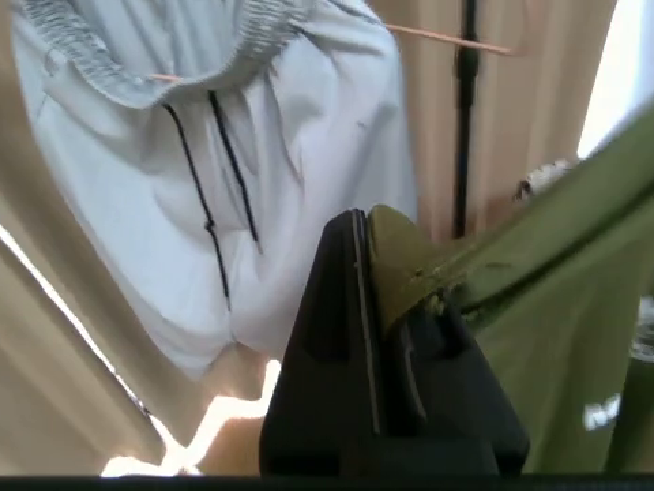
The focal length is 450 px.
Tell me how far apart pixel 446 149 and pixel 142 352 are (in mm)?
643

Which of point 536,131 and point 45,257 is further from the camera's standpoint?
point 536,131

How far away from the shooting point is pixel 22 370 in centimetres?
64.5

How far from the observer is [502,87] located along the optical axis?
809 millimetres

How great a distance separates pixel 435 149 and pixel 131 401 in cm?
69.9

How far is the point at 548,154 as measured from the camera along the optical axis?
0.969 meters

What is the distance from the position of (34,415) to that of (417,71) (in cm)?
82.8

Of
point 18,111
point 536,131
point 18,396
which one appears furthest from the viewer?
point 536,131

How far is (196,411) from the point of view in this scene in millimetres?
871

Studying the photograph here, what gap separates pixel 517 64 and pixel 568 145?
0.297m

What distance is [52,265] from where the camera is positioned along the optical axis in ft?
1.888

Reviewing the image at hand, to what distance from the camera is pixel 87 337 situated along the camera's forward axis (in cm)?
65.4

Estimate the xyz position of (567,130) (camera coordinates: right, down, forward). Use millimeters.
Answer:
(531, -254, 960)

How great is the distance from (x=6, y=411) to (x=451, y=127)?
863 mm

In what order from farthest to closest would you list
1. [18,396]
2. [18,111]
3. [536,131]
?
[536,131], [18,396], [18,111]

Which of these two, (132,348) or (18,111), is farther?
(132,348)

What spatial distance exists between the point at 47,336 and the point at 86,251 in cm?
13.7

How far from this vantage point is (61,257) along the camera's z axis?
1.898ft

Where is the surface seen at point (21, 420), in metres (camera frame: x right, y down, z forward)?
(-0.480, 0.276, 0.693)

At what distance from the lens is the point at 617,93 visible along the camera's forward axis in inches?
38.89

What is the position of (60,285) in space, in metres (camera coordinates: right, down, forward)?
(-0.357, 0.054, 0.594)

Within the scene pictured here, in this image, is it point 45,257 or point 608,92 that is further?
point 608,92

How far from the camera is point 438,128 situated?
0.791 metres
